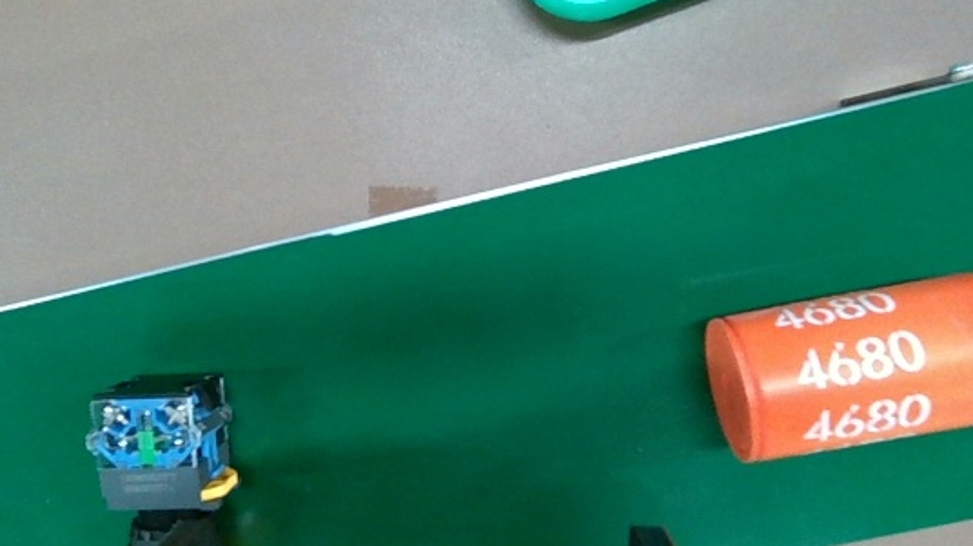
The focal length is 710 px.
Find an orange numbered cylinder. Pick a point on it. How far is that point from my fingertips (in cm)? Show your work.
Where the fingertips would meet: at (428, 545), depth ≈ 16.4 cm
Orange numbered cylinder: at (919, 358), depth ≈ 20.5 cm
Ahead = object depth − fingertip depth = 20.5 − 16.4 = 4.1 cm
Right of the fingertips ≈ 14.1 cm
Down from the fingertips ≈ -4.0 cm
Distance = √(ahead² + right² + down²) = √(4.1² + 14.1² + (-4.0)²) = 15.2 cm
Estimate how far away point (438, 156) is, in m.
0.301
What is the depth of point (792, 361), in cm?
20.7
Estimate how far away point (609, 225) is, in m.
0.232
